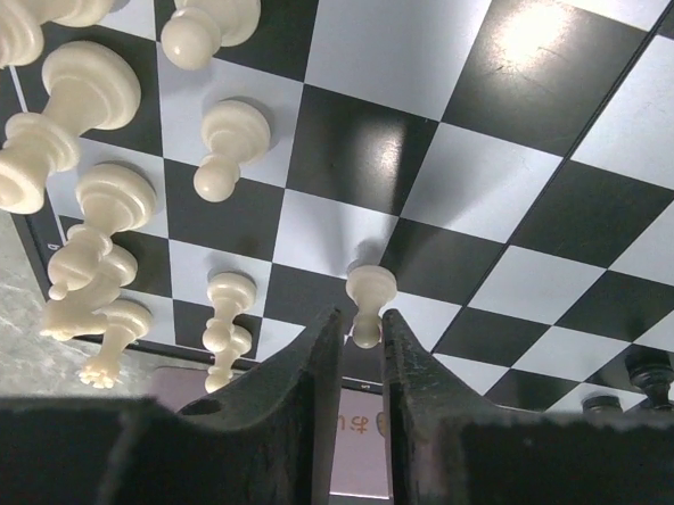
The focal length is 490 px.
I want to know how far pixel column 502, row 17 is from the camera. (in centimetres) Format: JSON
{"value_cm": 9.2}
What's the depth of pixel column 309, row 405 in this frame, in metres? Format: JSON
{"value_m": 0.083}
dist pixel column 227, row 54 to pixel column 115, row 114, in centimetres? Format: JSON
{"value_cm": 2.8}
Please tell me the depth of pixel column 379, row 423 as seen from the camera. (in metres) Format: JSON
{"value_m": 0.218}
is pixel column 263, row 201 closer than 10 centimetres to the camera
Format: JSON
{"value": false}
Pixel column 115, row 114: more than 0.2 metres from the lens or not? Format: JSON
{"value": false}
